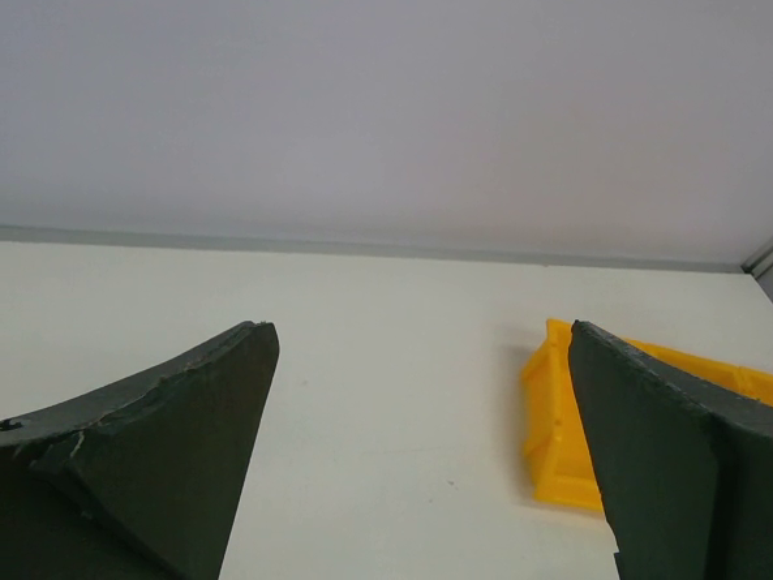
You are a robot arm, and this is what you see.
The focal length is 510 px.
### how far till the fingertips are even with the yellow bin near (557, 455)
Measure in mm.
roughly 92 mm

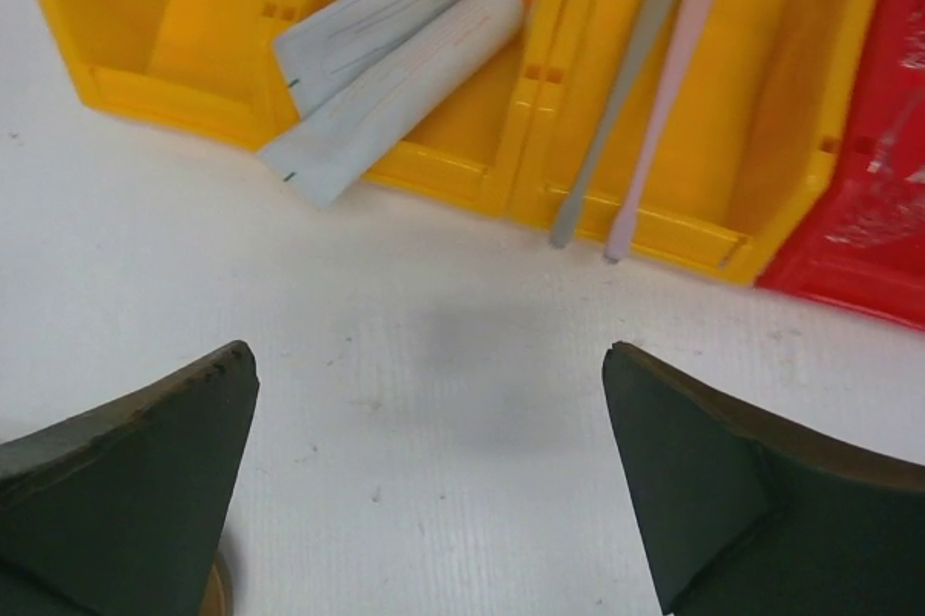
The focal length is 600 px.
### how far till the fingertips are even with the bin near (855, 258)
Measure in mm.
roughly 90 mm

